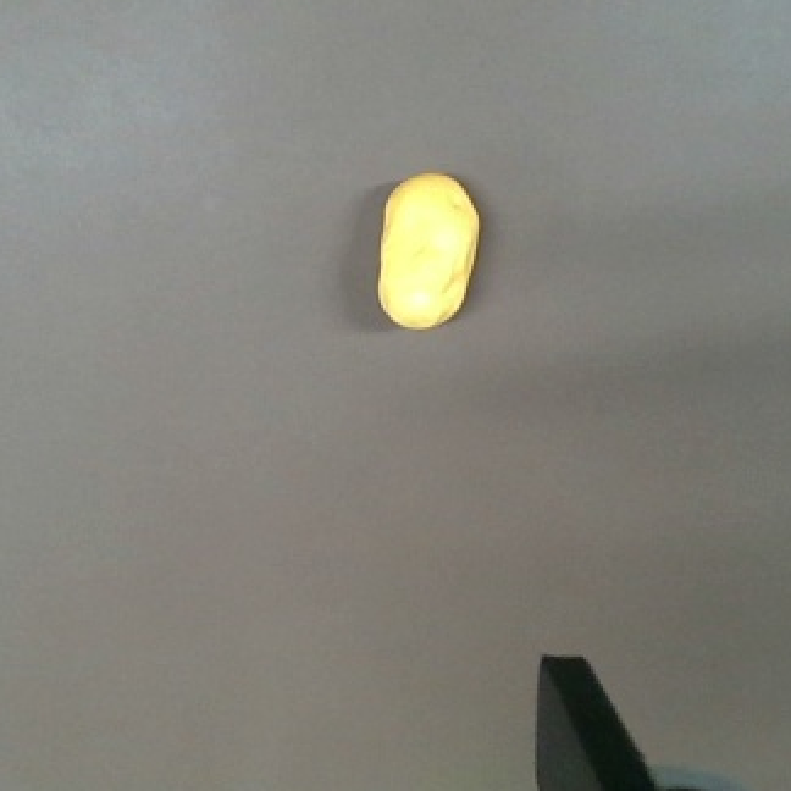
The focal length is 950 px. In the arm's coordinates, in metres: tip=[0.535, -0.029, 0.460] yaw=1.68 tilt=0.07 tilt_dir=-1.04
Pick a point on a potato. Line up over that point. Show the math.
Potato: at (428, 250)
Going straight down, the gripper lands at: (353, 372)
Gap right in the picture ≈ 0.047 m
Gap up in the picture ≈ 0.079 m
Picture right, in the arm's axes = (cos(yaw), sin(yaw)) = (cos(1.68), sin(1.68)) = (-0.109, 0.994)
Picture up, in the arm's axes = (-sin(yaw), cos(yaw)) = (-0.994, -0.109)
Move = gap right × picture right + gap up × picture up = 0.047 × (-0.109, 0.994) + 0.079 × (-0.994, -0.109) = (-0.084, 0.038) m
Goal = tip + move = (0.535, -0.029) + (-0.084, 0.038) = (0.451, 0.009) m
Distance to move = √((-0.084)² + 0.038²) = 0.092 m
Already lined up (within 0.02 m)? 0.092 ≥ 0.02, so no
